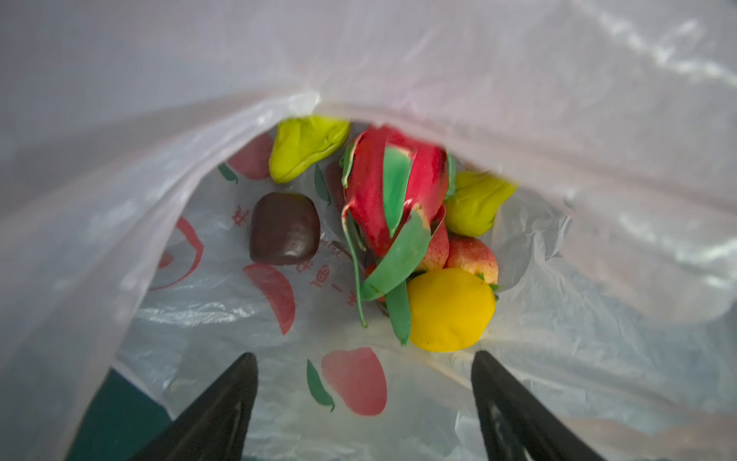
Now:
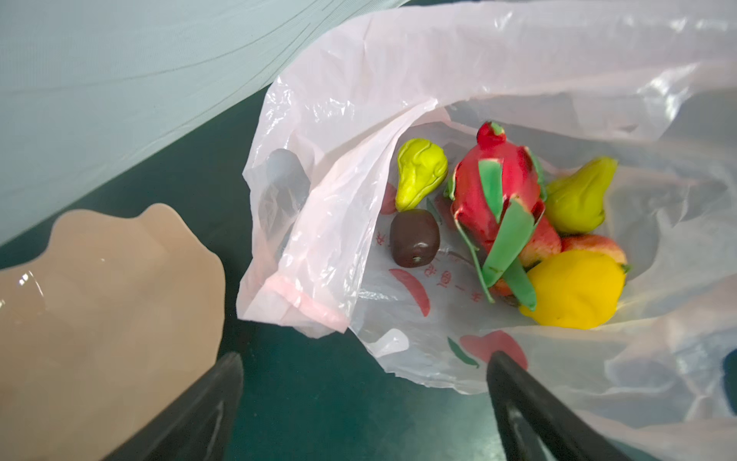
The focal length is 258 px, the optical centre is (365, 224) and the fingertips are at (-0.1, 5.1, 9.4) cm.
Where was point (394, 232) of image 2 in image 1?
[258, 216]
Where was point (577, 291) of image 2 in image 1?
[450, 325]
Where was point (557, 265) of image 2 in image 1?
[439, 286]
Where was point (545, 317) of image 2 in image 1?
[416, 340]
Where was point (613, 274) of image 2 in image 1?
[487, 307]
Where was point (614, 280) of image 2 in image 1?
[486, 313]
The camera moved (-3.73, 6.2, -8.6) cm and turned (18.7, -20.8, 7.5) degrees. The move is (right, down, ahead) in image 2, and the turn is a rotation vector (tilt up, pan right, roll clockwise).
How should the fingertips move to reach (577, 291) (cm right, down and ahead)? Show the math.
Match in image 1: (450, 325)
Lens distortion: small
Without the rotation = (450, 325) rotated by (-18.7, 20.8, -7.5) degrees = (646, 463)
Disparity in y = 463 − 291 = 172 px
Pixels from centre = 463 − 224 = 239 px
Depth = (focal length × move down − pixels from centre × move ahead) / disparity = (258 × 6.2 − 239 × (-8.6)) / 172 = (1599.6 − (-2055.4)) / 172 = 3655 / 172 = 21.2 cm
Right of the camera ≈ 17.4 cm
Down from the camera ≈ 5.2 cm
From the fingertips = (right, down, depth) − fingertips = (17.4, 5.2, 21.2) − (-0.1, 5.1, 9.4) = (17.5, 0.1, 11.8) cm
Between the fingers? no
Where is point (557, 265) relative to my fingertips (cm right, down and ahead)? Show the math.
Match in image 1: (439, 286)
Lens distortion: small
Without the rotation = (439, 286) rotated by (-18.7, 20.8, -7.5) degrees = (602, 392)
Disparity in y = 392 − 265 = 127 px
Pixels from centre = 392 − 224 = 168 px
Depth = (focal length × move down − pixels from centre × move ahead) / disparity = (258 × 6.2 − 168 × (-8.6)) / 127 = (1599.6 − (-1444.8)) / 127 = 3044.4 / 127 = 24.0 cm
Right of the camera ≈ 17.9 cm
Down from the camera ≈ 3.5 cm
From the fingertips = (right, down, depth) − fingertips = (17.9, 3.5, 24.0) − (-0.1, 5.1, 9.4) = (18.0, -1.6, 14.6) cm
Between the fingers? no
